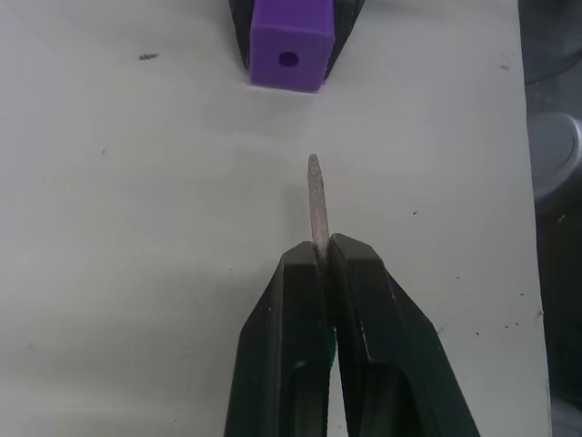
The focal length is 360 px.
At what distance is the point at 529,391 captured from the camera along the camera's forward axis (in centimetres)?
11.8

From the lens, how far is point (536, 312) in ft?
0.42

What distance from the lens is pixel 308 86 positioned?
146 millimetres

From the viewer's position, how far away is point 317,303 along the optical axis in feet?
0.22

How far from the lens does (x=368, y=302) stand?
6.5 centimetres

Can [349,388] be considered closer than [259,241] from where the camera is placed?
Yes

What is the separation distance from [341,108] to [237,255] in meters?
0.07

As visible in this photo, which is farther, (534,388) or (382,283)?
(534,388)

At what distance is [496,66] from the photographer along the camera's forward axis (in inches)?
6.75

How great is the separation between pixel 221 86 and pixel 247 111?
1.6cm

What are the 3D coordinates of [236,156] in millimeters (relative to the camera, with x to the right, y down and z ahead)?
(-21, -23, 135)

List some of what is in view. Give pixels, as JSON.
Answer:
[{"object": "lace", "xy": [316, 197]}]

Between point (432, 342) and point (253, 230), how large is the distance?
0.247 feet

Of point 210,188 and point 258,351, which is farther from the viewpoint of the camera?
point 210,188

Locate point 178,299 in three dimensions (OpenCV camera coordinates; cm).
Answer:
(-3.6, 2.6, 11.3)

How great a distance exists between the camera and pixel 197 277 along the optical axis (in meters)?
0.12

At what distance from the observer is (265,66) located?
137mm
